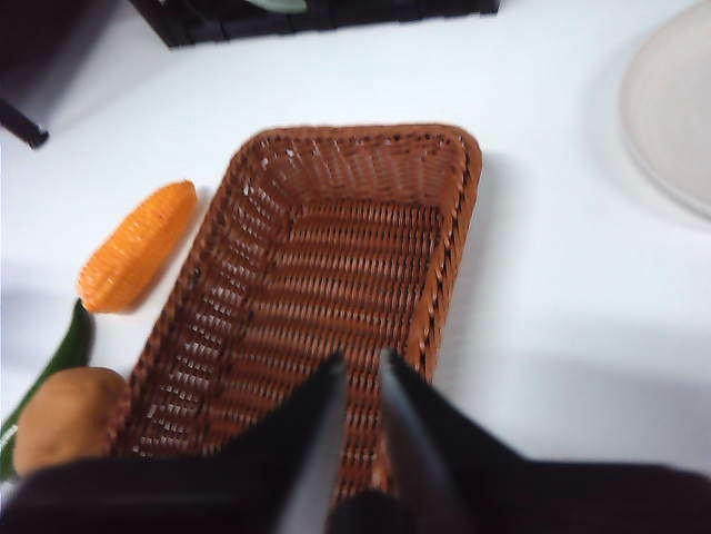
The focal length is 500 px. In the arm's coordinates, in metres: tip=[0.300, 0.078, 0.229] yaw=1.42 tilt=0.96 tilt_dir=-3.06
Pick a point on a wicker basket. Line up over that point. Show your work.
Wicker basket: at (329, 241)
Where the gripper would land: (470, 494)
Offset right in the image ~ -0.085 m
Offset up in the image ~ 0.175 m
Image right, in the arm's axes = (cos(yaw), sin(yaw)) = (cos(1.42), sin(1.42)) = (0.150, 0.989)
Image up, in the arm's axes = (-sin(yaw), cos(yaw)) = (-0.989, 0.150)
Move = offset right * image right + offset up * image up = -0.085 * (0.150, 0.989) + 0.175 * (-0.989, 0.150) = (-0.186, -0.058) m
Goal = tip + move = (0.300, 0.078) + (-0.186, -0.058) = (0.114, 0.020) m
Length of the move = sqrt((-0.186)**2 + (-0.058)**2) = 0.195 m
Lined up before moving (within 0.02 m)? 0.195 >= 0.02, so no
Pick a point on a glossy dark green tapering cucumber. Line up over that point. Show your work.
Glossy dark green tapering cucumber: at (74, 347)
Where the gripper would land: (470, 494)
Offset right in the image ~ -0.301 m
Offset up in the image ~ 0.115 m
Image right, in the arm's axes = (cos(yaw), sin(yaw)) = (cos(1.42), sin(1.42)) = (0.150, 0.989)
Image up, in the arm's axes = (-sin(yaw), cos(yaw)) = (-0.989, 0.150)
Move = offset right * image right + offset up * image up = -0.301 * (0.150, 0.989) + 0.115 * (-0.989, 0.150) = (-0.159, -0.280) m
Goal = tip + move = (0.300, 0.078) + (-0.159, -0.280) = (0.141, -0.202) m
Length of the move = sqrt((-0.159)**2 + (-0.280)**2) = 0.322 m
Lined up before moving (within 0.02 m)? 0.322 >= 0.02, so no
